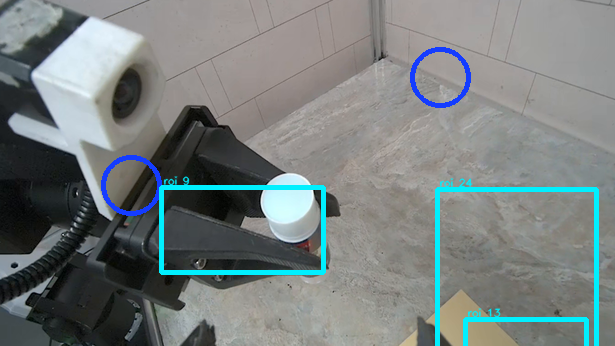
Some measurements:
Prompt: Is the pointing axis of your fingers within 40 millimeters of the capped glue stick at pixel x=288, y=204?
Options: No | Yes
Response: Yes

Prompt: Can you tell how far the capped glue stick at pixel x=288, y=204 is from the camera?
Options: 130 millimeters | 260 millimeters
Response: 130 millimeters

